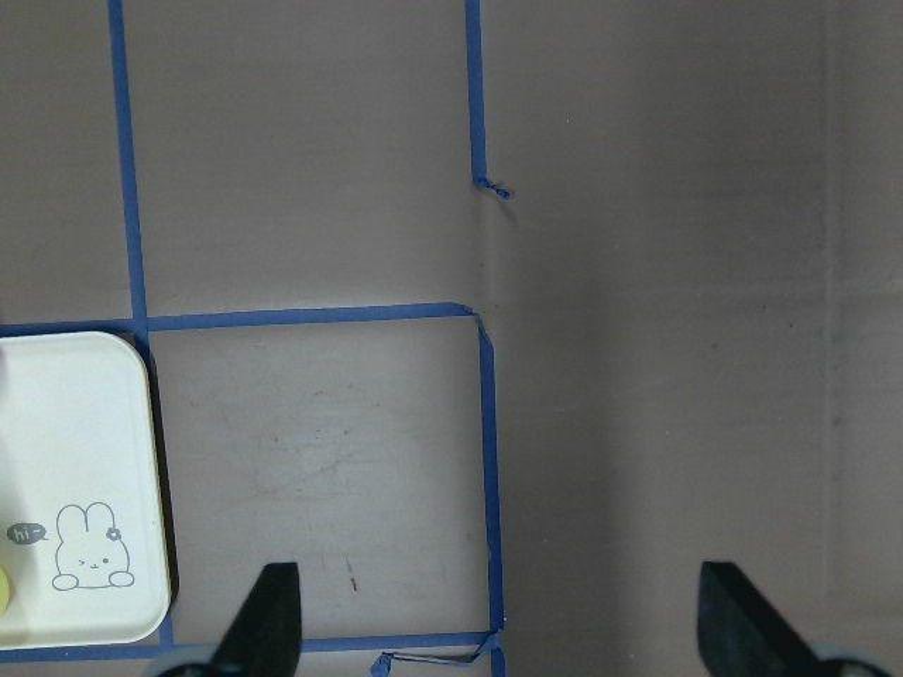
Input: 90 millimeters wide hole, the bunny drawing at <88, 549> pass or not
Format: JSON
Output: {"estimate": true}
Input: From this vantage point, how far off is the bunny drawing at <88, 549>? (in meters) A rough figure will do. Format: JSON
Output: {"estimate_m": 0.47}
